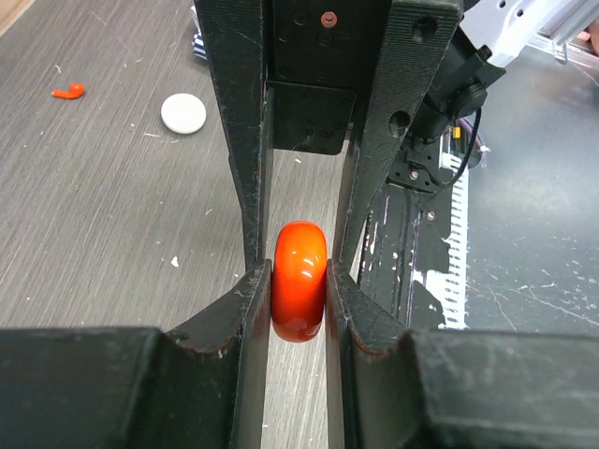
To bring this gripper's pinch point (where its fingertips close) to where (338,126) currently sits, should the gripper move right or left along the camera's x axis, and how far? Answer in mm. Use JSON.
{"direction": "right", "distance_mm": 21}

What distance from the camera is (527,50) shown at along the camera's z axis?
61.9 cm

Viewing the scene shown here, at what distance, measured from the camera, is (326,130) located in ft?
0.58

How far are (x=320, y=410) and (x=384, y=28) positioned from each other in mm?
332

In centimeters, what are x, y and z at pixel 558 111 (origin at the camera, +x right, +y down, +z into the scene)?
(41.2, -18.2, 57.7)

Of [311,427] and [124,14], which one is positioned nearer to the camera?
[311,427]

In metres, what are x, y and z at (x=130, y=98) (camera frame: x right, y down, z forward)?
(-0.198, -0.149, 0.425)

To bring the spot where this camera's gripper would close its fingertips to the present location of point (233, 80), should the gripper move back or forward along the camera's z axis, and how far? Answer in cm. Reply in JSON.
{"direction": "back", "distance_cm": 2.0}

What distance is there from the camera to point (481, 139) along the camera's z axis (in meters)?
0.52

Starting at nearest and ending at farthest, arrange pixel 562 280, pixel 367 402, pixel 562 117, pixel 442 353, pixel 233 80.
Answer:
1. pixel 442 353
2. pixel 367 402
3. pixel 233 80
4. pixel 562 280
5. pixel 562 117

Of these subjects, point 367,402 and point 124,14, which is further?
point 124,14

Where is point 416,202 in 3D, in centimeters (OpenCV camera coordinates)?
(14.5, -2.9, 45.5)

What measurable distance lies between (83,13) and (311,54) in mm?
465

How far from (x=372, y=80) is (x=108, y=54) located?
1.429 feet

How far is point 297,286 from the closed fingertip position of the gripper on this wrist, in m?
0.02

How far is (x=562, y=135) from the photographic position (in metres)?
0.56

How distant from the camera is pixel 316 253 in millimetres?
136

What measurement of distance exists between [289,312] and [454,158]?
44.3 cm

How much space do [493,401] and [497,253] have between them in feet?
1.58

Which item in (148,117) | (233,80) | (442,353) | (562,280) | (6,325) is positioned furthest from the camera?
(562,280)

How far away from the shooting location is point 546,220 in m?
0.49

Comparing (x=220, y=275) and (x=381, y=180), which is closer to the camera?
(x=381, y=180)

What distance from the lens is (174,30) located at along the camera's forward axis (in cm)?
47.6

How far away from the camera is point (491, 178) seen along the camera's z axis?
19.55 inches

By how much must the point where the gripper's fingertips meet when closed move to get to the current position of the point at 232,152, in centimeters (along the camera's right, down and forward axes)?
(-2.4, -4.5, -0.7)

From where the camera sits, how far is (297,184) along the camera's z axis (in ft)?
1.42

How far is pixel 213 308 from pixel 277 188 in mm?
337
